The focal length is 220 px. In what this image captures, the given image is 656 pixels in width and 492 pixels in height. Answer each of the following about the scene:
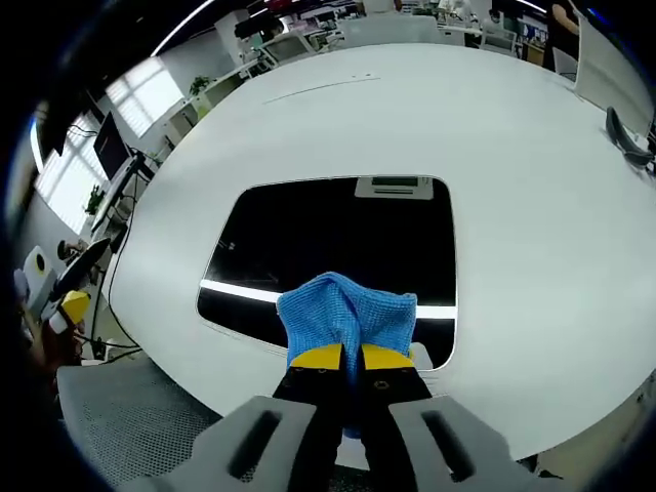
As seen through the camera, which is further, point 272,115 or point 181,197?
point 272,115

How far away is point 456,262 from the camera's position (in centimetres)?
13.4

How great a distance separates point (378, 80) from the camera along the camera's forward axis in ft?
1.139

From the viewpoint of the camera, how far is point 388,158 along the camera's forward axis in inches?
8.24

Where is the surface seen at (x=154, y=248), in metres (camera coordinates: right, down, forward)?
(-0.320, -0.003, 0.274)

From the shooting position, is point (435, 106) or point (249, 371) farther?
point (435, 106)

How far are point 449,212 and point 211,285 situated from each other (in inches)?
8.93

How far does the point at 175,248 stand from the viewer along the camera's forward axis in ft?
0.811

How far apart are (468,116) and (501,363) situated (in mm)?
304

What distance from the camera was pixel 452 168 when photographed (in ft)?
0.596

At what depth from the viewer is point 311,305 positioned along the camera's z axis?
0.390 feet

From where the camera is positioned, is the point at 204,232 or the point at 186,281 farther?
the point at 204,232

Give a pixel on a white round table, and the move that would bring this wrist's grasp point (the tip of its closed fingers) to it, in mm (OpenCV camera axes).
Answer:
(431, 123), offset (109, -220, 99)

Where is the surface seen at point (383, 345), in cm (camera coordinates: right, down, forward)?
(2.4, 5.1, 10.6)

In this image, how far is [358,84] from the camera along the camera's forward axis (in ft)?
1.158

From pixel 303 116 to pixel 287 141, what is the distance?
82 millimetres

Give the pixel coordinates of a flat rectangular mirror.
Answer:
(338, 246)

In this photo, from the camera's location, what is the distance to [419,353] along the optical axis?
0.378ft

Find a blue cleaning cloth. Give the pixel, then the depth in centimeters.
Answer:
(346, 311), 10.7 centimeters

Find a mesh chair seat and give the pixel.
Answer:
(133, 420)

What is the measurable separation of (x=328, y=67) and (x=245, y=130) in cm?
40.0
